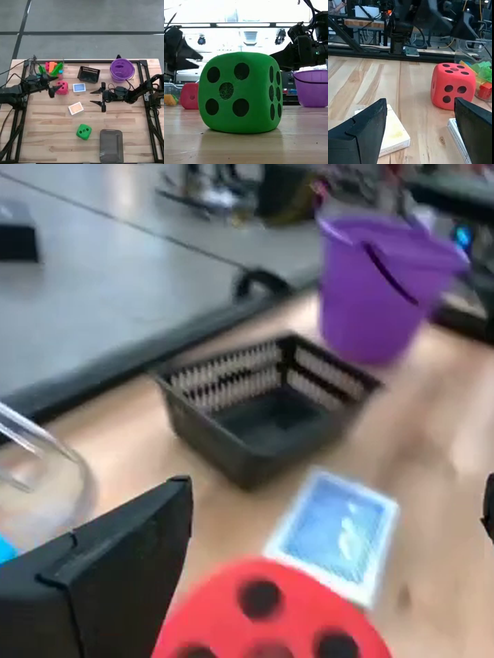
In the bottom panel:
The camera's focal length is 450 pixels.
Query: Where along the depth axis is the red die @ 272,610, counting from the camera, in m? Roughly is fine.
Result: 0.16 m
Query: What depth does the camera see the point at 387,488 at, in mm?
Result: 336 mm
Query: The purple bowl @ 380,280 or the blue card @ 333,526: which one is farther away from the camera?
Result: The purple bowl
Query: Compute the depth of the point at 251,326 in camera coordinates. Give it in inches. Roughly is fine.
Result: 21 in
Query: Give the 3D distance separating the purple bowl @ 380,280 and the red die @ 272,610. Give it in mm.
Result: 350 mm
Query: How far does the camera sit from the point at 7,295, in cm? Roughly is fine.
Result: 243 cm
